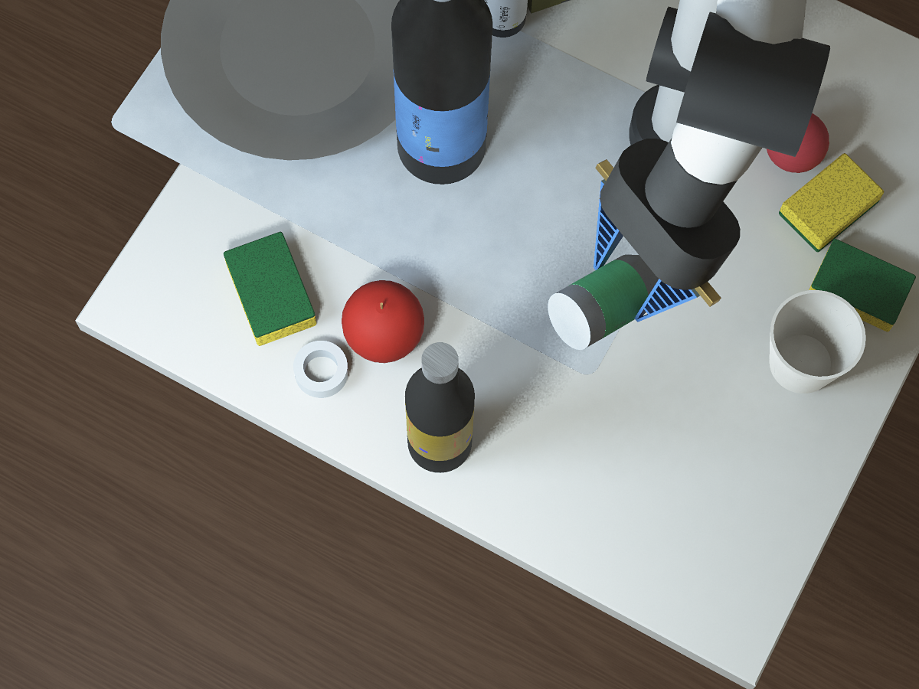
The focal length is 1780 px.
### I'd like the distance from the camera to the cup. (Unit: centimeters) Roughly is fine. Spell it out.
One hundred sixty-nine centimetres

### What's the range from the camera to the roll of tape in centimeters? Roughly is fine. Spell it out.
One hundred sixty-seven centimetres

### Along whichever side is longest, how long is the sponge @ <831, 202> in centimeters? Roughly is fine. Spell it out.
Nine centimetres

